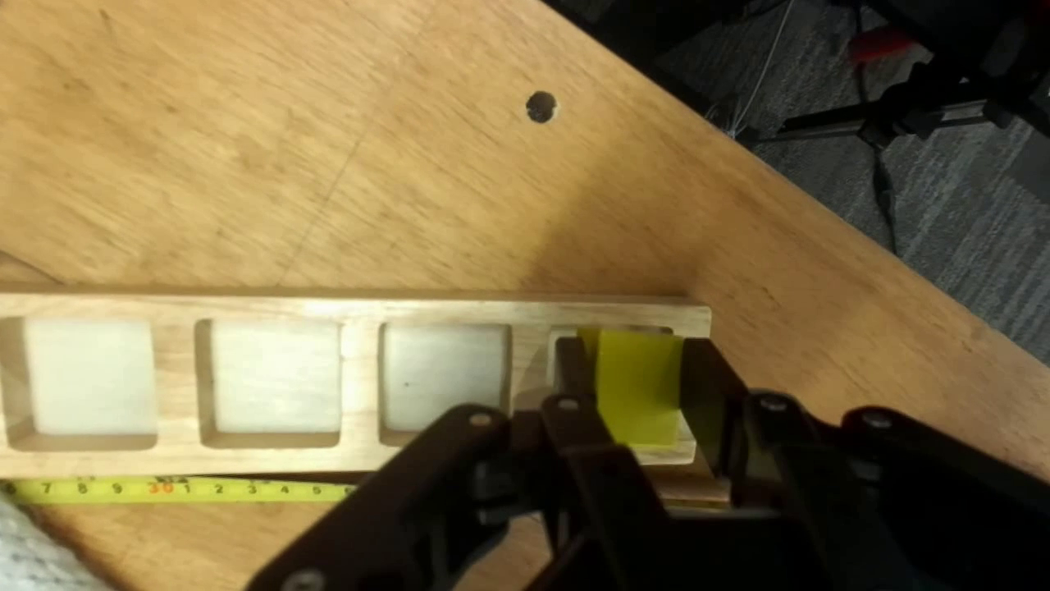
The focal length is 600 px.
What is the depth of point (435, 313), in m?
0.176
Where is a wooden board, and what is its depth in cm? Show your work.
Position in the image: (162, 384)
Edge pixels: (355, 297), (355, 470)
Size in pixels = 470 - 297 = 173 px
Actual size: about 5.3 cm
Depth = focal length * actual size / size in pixels = 600 * 5.3 / 173 = 18.4 cm
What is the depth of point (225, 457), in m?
0.175
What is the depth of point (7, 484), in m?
0.179
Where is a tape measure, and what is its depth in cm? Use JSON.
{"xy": [125, 489], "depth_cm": 18.4}
